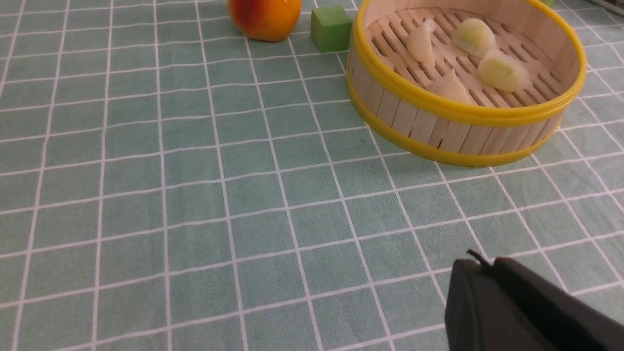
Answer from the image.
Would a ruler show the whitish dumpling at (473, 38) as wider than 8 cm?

no

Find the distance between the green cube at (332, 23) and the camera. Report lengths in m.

It's about 0.473 m away.

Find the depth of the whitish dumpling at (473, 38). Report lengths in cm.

It's roughly 45.5 cm from the lens.

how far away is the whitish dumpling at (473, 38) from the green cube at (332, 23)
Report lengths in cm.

14.7 cm or so.

